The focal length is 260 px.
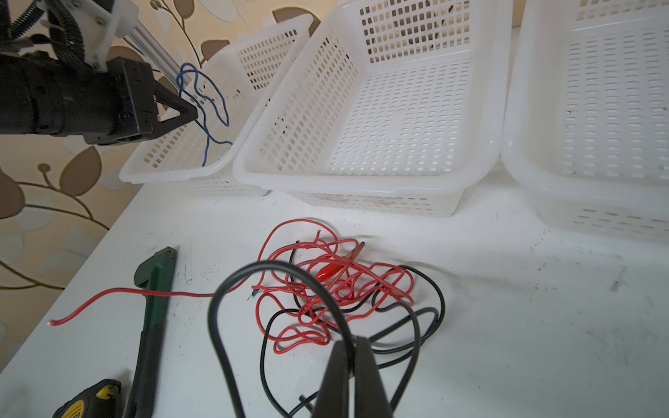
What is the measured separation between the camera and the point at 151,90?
27.2 cm

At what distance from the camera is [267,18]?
53.5cm

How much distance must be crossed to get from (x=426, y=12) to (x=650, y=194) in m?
0.371

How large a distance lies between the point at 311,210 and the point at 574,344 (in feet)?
0.945

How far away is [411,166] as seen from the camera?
312 millimetres

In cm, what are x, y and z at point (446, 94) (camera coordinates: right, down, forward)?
(15.8, -15.0, 35.1)

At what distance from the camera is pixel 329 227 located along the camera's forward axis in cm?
32.8

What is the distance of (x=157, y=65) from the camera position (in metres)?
0.715

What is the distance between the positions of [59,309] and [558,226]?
76.7 cm

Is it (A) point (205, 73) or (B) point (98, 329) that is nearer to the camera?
(B) point (98, 329)

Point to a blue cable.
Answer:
(206,146)

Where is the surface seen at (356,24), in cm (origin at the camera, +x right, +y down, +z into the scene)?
(3.7, -28.8, 42.5)

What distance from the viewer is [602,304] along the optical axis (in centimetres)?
17.8

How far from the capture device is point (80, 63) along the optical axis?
0.790 ft

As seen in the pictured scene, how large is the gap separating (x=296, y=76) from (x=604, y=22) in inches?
15.17

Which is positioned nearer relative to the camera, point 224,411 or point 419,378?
point 419,378

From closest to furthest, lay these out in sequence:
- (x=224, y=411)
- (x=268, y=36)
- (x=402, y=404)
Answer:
(x=402, y=404), (x=224, y=411), (x=268, y=36)

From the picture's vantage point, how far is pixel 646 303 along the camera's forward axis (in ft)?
0.550
